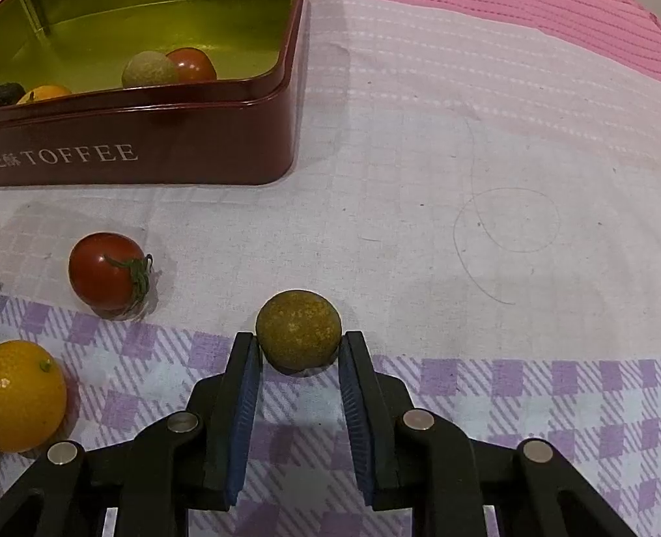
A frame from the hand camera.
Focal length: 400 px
The surface at [155, 237] lies at roughly 145 mm from the camera.
A straight line from the surface at [280, 60] to the surface at [233, 30] would be 127 mm long.
Of the surface at [326, 20] and the surface at [566, 481], the camera is closer to the surface at [566, 481].
Of the surface at [205, 159] and the surface at [355, 399], the one farther from the camera is the surface at [205, 159].
Checking the surface at [233, 30] against the surface at [280, 60], the farther from the camera turns out to be the surface at [233, 30].
